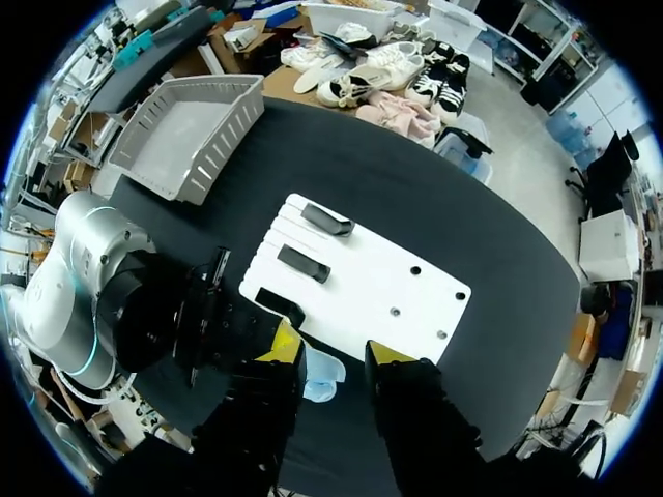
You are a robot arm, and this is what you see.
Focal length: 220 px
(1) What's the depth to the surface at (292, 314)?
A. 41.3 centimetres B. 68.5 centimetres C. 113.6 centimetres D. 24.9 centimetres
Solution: D
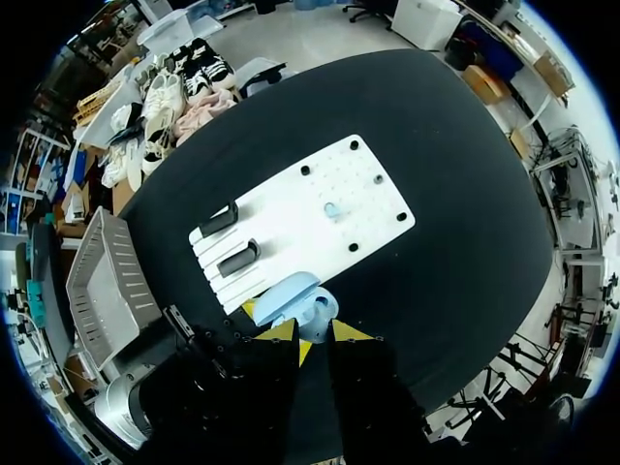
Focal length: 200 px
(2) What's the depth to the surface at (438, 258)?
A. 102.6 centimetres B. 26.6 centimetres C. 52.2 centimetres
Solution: B
